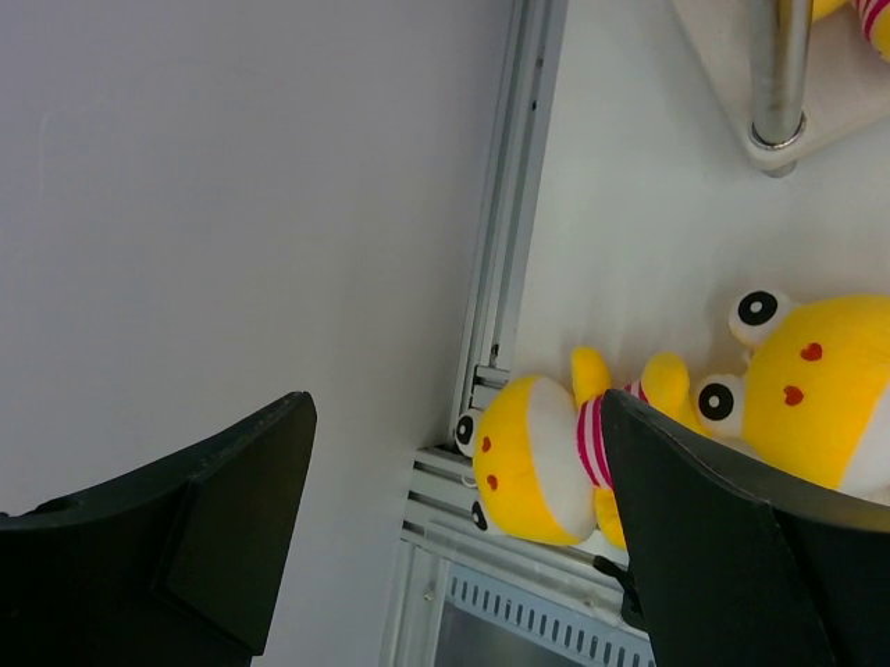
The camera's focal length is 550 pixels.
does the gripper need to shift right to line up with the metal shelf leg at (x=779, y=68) yes
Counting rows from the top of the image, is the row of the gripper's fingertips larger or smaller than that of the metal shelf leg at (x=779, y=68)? larger
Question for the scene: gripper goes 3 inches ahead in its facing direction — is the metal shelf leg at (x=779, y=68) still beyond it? yes
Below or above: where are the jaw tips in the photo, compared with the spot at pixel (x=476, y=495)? above
